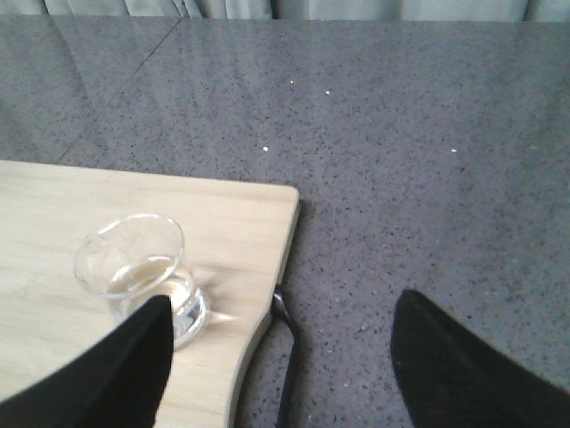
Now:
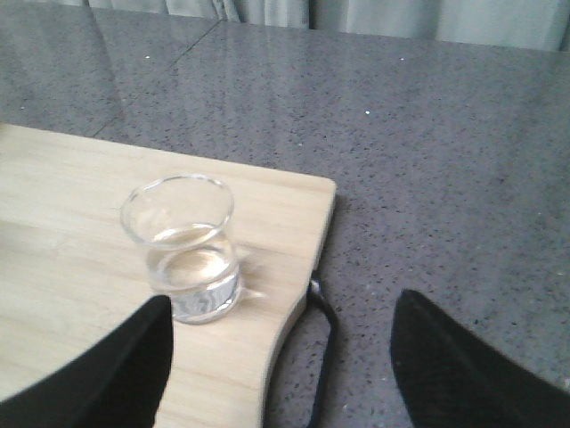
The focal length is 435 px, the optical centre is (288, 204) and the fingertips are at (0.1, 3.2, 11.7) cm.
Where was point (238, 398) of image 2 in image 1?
[205, 424]
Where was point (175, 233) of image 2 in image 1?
[133, 269]
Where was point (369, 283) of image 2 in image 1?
[332, 289]
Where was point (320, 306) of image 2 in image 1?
[284, 319]
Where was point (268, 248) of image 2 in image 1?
[232, 266]
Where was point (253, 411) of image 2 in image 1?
out of view
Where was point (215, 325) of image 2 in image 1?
[182, 352]
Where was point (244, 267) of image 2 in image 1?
[209, 289]
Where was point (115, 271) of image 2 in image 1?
[83, 306]
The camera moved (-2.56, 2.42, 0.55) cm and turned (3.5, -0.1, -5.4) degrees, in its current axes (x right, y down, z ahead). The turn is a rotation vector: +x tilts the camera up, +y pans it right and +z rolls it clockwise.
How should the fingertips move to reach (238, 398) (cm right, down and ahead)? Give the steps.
Same point in image 1: (205, 424)
Lens distortion: small
With the camera's turn undone = (205, 424) rotated by (-3.5, 0.1, 5.4) degrees = (181, 449)
Parallax in x = 181 - 238 = -57 px
Pixels from centre = 181 - 288 = -107 px
Depth = (focal length × move right - pixels from centre × move ahead) / parallax = (435 × (-2.56) - (-107) × 0.55) / (-57) = (-1113.6 - (-58.85)) / (-57) = -1054.75 / (-57) = 18.5 cm
Right of the camera = (x - centre x) × depth / focal length = (238 - 288) × 18.5 / 435 = -2.1 cm
Down from the camera = (y - centre y) × depth / focal length = (398 - 204) × 18.5 / 435 = 8.3 cm
Offset = (right, down, depth) - fingertips = (-2.1, 8.3, 18.5) - (0.1, 3.2, 11.7) = (-2.2, 5.1, 6.8) cm
Is that point where the fingertips would close? no
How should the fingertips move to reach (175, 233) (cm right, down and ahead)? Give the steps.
Same point in image 1: (133, 269)
Lens distortion: small
With the camera's turn undone = (133, 269) rotated by (-3.5, 0.1, 5.4) degrees = (126, 281)
Parallax in x = 126 - 175 = -49 px
Pixels from centre = 126 - 288 = -162 px
Depth = (focal length × move right - pixels from centre × move ahead) / parallax = (435 × (-2.56) - (-162) × 0.55) / (-49) = (-1113.6 - (-89.1)) / (-49) = -1024.5 / (-49) = 20.9 cm
Right of the camera = (x - centre x) × depth / focal length = (175 - 288) × 20.9 / 435 = -5.4 cm
Down from the camera = (y - centre y) × depth / focal length = (233 - 204) × 20.9 / 435 = 1.4 cm
Offset = (right, down, depth) - fingertips = (-5.4, 1.4, 20.9) - (0.1, 3.2, 11.7) = (-5.5, -1.8, 9.2) cm
Is that point where the fingertips would close? no
